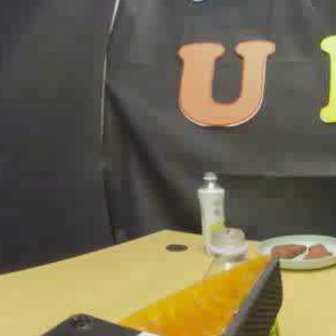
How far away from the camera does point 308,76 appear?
0.948 meters

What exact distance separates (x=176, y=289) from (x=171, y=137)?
1.973ft

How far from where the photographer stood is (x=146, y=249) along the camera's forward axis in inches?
34.49

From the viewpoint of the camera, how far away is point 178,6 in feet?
3.810

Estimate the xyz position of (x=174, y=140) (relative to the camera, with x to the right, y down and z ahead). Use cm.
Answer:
(2.2, -9.2, 111.4)

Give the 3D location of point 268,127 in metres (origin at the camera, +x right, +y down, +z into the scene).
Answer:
(0.284, -0.133, 0.998)

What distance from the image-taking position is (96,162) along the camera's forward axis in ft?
3.825

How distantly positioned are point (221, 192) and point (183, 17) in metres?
0.705

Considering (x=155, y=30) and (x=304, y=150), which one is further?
(x=155, y=30)

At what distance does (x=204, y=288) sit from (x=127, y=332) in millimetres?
46

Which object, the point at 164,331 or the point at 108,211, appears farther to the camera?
the point at 108,211

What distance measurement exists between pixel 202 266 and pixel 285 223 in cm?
33.8

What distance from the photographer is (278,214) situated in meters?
0.974

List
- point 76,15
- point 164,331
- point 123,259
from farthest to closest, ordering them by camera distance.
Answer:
point 76,15
point 123,259
point 164,331

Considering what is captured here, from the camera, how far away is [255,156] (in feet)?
3.313

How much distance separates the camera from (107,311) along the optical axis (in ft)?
1.742

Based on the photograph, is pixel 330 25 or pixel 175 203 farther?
pixel 175 203

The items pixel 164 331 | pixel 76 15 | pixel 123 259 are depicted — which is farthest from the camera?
pixel 76 15

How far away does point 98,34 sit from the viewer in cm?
115.4

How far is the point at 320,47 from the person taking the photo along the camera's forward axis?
0.919m

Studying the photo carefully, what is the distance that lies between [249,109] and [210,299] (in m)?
0.963

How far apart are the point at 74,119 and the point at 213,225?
1.890 ft

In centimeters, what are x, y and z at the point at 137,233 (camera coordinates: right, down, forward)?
(-11.9, 23.5, 119.2)
